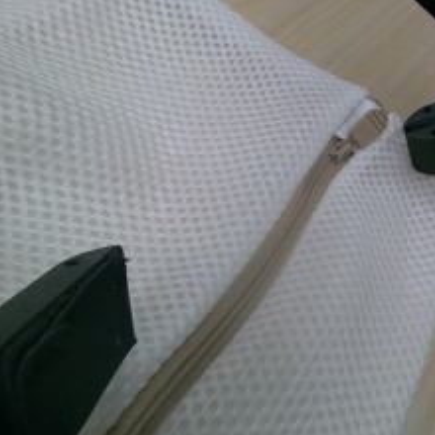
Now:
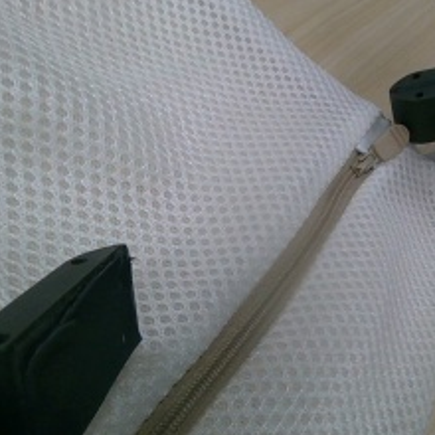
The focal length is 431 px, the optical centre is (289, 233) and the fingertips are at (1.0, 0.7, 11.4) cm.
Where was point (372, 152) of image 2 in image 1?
[350, 139]
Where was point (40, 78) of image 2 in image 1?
[35, 100]
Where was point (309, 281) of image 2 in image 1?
[288, 268]
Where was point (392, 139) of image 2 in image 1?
[369, 124]
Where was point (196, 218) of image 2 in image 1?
[181, 219]
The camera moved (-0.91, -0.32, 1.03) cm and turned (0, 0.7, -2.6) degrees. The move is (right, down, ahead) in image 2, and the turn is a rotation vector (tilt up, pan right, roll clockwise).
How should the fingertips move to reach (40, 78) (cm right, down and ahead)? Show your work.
Match in image 1: (35, 100)
Lens distortion: small
Without the rotation = (35, 100) rotated by (0, -0.7, 2.6) degrees = (34, 87)
Parallax in y = 87 − 78 = 9 px, too small to triangulate
Depth ≈ 12.0 cm
Right of the camera = (x − centre x) × depth / focal length = (40 − 289) × 12.0 / 431 = -6.9 cm
Down from the camera = (y − centre y) × depth / focal length = (78 − 233) × 12.0 / 431 = -4.3 cm
Offset = (right, down, depth) − fingertips = (-6.9, -4.3, 12.0) − (1.0, 0.7, 11.4) = (-7.9, -5.0, 0.6) cm
Between the fingers? no
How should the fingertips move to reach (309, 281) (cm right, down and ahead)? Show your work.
Match in image 1: (288, 268)
Lens distortion: small
Without the rotation = (288, 268) rotated by (0, -0.7, 2.6) degrees = (281, 268)
Parallax in x = 281 − 309 = -28 px
Pixels from centre = 281 − 289 = -8 px
Depth = (focal length × move right − pixels from centre × move ahead) / parallax = (431 × (-0.91) − (-8) × 1.03) / (-28) = (-392.21 − (-8.24)) / (-28) = -383.97 / (-28) = 13.7 cm
Right of the camera = (x − centre x) × depth / focal length = (309 − 289) × 13.7 / 431 = 0.6 cm
Down from the camera = (y − centre y) × depth / focal length = (281 − 233) × 13.7 / 431 = 1.5 cm
Offset = (right, down, depth) − fingertips = (0.6, 1.5, 13.7) − (1.0, 0.7, 11.4) = (-0.4, 0.8, 2.3) cm
Between the fingers? no
